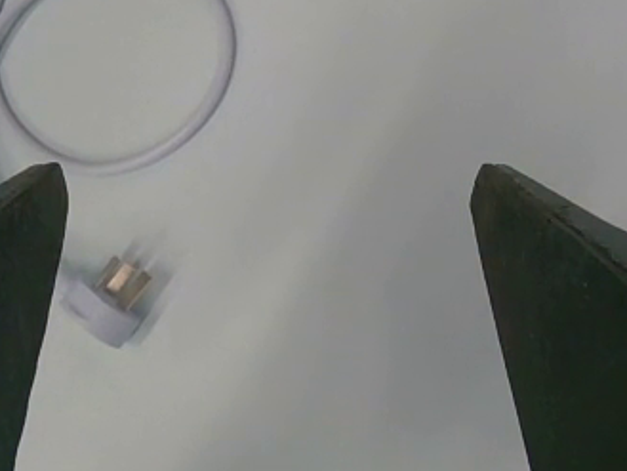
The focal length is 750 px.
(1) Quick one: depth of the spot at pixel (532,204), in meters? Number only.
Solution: 0.122
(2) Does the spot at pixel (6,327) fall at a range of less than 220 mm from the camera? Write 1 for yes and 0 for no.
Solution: 1
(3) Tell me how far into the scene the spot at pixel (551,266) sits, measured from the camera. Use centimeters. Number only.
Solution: 11.6
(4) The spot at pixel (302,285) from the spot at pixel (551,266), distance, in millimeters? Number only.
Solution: 246
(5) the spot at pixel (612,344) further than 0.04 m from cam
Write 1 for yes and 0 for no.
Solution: 1
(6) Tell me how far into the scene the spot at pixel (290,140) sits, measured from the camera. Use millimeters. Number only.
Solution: 372
